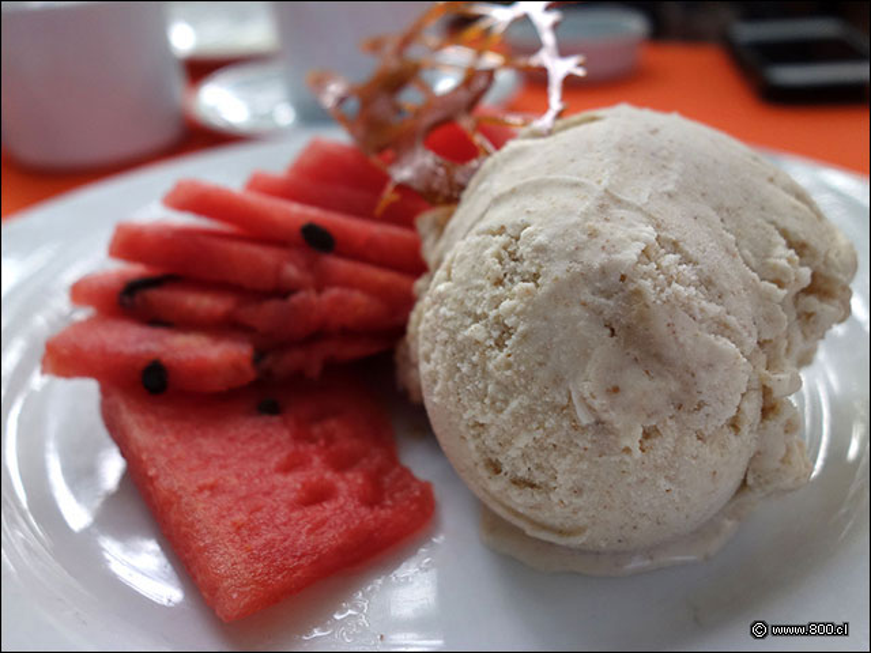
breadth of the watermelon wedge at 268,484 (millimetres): 53
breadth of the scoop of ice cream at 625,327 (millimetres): 67
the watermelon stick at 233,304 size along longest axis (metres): 0.065
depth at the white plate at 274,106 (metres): 0.372
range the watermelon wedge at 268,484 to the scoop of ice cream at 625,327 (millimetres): 67
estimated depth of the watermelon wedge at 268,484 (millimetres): 182
